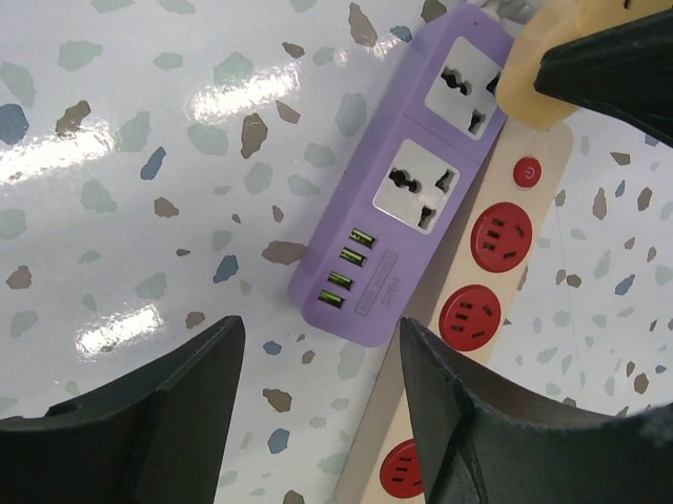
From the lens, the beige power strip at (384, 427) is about 8.6in away.
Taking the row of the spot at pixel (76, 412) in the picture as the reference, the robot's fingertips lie above it.
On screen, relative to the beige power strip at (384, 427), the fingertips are higher.
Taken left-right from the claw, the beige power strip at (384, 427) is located 1.2in to the right.
